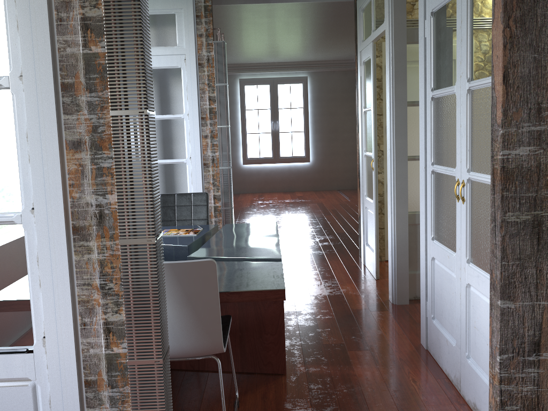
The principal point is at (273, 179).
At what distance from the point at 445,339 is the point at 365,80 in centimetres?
269

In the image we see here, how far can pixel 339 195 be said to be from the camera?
10350mm

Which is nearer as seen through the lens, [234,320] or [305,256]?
[234,320]

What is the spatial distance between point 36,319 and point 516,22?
1.74 meters

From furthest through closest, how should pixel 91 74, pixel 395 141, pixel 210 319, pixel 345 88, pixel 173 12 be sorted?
1. pixel 345 88
2. pixel 173 12
3. pixel 395 141
4. pixel 210 319
5. pixel 91 74

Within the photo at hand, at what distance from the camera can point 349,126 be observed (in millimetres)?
11136

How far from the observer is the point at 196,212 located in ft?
13.3

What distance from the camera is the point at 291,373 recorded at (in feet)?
9.13

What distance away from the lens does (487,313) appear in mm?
2165

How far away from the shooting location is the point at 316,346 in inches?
123

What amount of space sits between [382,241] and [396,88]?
1984 mm

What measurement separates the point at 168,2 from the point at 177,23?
0.67 feet

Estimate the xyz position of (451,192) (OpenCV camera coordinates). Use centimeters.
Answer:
(96, 7, 255)

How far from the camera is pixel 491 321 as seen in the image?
59.4 inches

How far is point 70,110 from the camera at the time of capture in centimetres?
146

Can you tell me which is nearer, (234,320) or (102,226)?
(102,226)

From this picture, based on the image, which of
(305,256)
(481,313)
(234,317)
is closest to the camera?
(481,313)

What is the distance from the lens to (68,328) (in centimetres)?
154

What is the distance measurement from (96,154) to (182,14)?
3358mm

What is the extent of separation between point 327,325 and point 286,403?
3.36 ft

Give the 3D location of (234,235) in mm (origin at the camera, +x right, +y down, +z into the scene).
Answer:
(-297, 418, 3527)

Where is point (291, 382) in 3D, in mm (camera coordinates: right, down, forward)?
(98, 1151, 2675)

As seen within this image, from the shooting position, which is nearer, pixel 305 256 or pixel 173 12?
pixel 173 12
